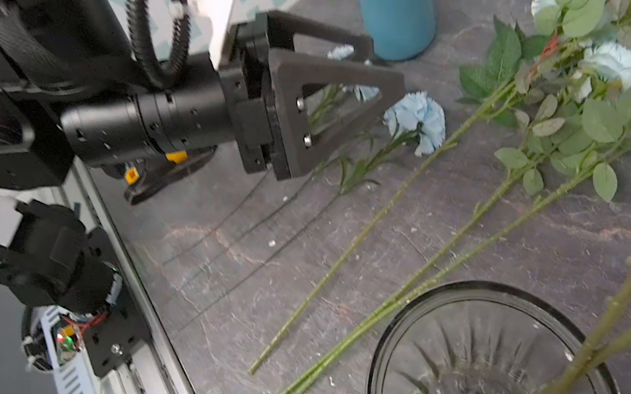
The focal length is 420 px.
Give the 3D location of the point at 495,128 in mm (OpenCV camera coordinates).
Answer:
(214, -76, 492)

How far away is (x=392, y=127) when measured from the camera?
0.512m

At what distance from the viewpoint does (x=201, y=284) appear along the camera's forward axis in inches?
19.70

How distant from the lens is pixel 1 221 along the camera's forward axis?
0.392m

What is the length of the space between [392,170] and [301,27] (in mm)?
245

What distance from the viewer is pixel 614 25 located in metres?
0.427

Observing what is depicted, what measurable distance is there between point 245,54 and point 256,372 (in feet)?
1.005

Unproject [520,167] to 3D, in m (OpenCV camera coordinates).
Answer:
(0.209, -0.029, 0.421)

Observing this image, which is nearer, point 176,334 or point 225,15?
point 225,15

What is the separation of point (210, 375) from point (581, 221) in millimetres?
406

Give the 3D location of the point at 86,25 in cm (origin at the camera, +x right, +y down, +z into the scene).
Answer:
(-11.7, -8.2, 21.4)

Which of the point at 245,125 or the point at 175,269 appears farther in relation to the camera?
the point at 175,269

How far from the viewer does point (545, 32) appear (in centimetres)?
44.9

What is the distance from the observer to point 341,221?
488mm

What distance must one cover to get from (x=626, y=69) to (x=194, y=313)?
1.701 ft

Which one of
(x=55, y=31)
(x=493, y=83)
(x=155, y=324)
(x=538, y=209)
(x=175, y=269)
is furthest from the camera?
(x=175, y=269)

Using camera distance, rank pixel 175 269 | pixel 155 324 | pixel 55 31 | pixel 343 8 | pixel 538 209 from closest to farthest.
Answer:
pixel 55 31
pixel 538 209
pixel 155 324
pixel 175 269
pixel 343 8

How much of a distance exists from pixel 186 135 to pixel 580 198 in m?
0.387

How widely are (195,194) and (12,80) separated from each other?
0.352m

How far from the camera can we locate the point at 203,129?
25.8 cm

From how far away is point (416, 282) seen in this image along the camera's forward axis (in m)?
0.424

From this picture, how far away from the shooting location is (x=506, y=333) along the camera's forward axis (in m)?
0.194

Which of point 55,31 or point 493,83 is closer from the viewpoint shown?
point 55,31
